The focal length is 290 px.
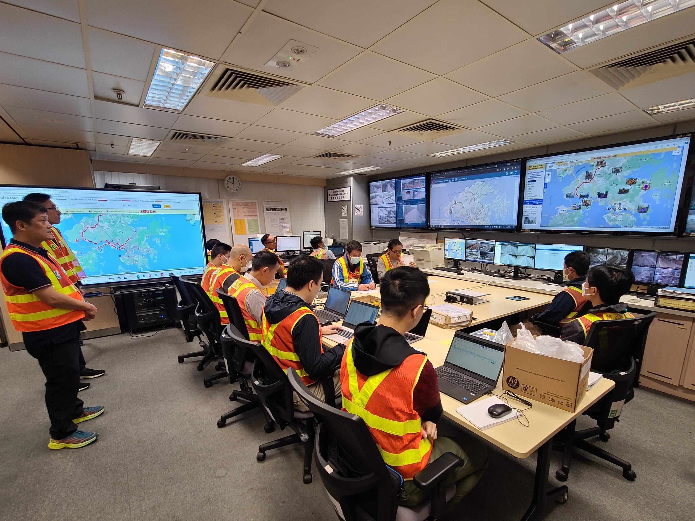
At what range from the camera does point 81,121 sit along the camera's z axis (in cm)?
274

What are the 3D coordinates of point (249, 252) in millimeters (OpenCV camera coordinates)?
(-1054, -88, 3080)

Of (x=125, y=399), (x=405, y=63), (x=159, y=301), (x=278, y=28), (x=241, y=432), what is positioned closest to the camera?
(x=278, y=28)

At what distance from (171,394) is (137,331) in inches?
85.9

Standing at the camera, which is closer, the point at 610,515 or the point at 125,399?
the point at 610,515

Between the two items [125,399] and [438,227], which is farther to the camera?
[438,227]

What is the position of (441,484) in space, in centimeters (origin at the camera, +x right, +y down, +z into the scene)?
(35, 84, 109)

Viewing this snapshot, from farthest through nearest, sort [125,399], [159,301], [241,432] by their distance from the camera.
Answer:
[159,301] → [125,399] → [241,432]

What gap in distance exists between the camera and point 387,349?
106 cm

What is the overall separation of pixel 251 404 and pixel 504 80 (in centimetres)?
314

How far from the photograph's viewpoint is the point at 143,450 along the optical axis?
2.05 meters

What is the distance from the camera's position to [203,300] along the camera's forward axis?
9.20 feet

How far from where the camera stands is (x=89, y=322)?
4.07 metres

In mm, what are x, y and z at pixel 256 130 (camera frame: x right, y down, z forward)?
(-1001, -1417, 3139)

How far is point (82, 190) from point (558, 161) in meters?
6.31

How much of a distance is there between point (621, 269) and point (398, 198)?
4.48 meters

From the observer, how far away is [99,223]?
153 inches

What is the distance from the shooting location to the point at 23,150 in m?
3.48

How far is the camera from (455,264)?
495 cm

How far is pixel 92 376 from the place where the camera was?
9.94 feet

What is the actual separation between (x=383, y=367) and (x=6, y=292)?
2.54 m

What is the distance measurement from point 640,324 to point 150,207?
5365mm

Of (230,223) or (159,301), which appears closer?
(159,301)
